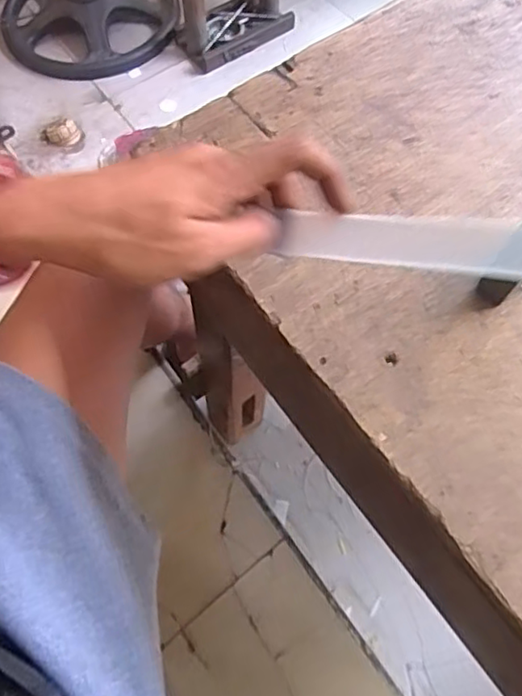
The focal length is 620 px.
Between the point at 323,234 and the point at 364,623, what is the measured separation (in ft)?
2.474

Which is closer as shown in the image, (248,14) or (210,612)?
(210,612)

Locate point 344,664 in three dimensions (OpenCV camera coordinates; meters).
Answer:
(0.089, 0.328, 0.775)

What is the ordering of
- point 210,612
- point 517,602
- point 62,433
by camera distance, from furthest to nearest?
point 210,612
point 62,433
point 517,602

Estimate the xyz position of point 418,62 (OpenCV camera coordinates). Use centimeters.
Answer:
(12.6, -22.8, 45.7)

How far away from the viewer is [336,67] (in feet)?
1.495

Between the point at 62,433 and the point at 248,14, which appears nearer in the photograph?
the point at 62,433

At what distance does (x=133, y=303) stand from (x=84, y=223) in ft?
0.908

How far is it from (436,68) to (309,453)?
2.187ft

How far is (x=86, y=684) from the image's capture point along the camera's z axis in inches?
16.37

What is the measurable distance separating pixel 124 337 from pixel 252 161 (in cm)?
30.2

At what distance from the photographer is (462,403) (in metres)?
0.366

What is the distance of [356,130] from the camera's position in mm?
432

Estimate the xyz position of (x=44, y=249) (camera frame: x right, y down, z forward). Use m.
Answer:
(-0.101, -0.047, 0.283)

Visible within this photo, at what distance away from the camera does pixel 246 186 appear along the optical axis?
292 millimetres

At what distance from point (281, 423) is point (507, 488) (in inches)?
26.98

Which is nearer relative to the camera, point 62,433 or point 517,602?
point 517,602

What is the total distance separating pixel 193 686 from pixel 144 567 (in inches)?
12.75

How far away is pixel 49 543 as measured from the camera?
45.9 centimetres

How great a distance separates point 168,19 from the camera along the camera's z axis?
1333mm

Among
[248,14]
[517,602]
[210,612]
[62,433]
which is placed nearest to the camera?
[517,602]

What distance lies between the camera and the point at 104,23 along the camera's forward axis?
4.242 ft

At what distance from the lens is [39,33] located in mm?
1329
